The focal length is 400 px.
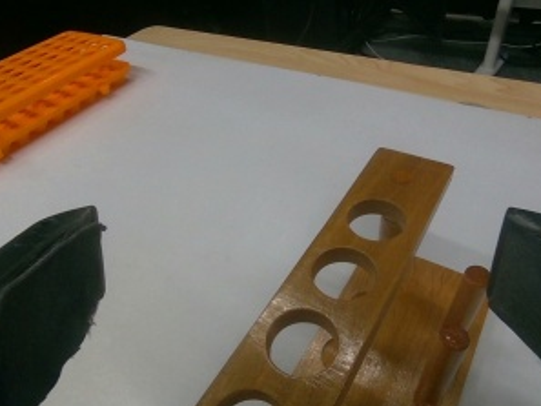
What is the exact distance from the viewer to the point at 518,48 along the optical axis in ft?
5.340

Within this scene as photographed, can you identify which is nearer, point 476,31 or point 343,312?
point 343,312

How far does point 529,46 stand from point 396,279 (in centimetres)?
189.6

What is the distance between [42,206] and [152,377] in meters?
0.195

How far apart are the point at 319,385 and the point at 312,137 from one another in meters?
0.258

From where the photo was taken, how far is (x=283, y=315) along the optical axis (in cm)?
13.4

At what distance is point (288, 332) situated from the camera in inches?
8.64

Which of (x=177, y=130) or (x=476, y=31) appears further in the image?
(x=476, y=31)

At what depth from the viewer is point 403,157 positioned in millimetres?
184

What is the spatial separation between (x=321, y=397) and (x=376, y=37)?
205.9 centimetres

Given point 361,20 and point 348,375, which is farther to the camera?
point 361,20

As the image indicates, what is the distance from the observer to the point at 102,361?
0.719 ft

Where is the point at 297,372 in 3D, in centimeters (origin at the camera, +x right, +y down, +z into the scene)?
(1.3, 8.0, 18.8)

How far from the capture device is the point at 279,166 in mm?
325

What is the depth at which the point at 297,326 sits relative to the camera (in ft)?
0.726

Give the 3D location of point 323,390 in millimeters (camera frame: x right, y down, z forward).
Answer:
(15, 54, 114)

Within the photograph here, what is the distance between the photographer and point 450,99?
1.310 feet

